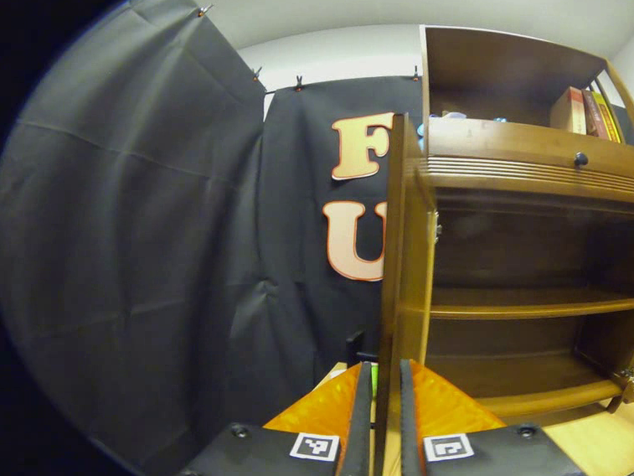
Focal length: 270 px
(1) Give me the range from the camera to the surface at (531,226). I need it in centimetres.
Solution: About 59.2 cm
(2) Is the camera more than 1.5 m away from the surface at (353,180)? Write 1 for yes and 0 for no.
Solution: 0
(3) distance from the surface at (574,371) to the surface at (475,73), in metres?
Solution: About 1.141 m
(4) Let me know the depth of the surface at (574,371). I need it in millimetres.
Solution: About 402 mm
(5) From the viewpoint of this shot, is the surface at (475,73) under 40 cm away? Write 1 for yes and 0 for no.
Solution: 0
